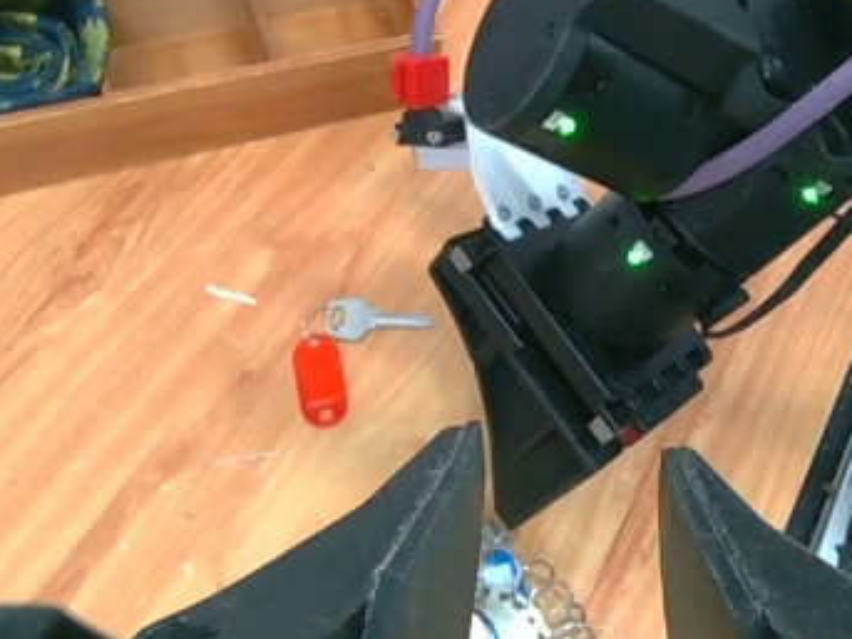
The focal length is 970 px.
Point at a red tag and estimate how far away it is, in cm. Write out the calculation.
Position in the image: (319, 369)
Edges: (312, 337), (328, 425)
Size in the image = √((328 − 312)² + (425 − 337)²) = 89 px
Real size ≈ 4.5 cm
Depth = focal length × real size ÷ size in the image = 970 × 4.5 ÷ 89 = 49.0 cm
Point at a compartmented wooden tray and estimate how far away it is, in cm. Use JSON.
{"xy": [274, 63], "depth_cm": 50.6}
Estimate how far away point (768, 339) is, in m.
0.513
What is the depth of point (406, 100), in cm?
37.0
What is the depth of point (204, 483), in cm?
43.5
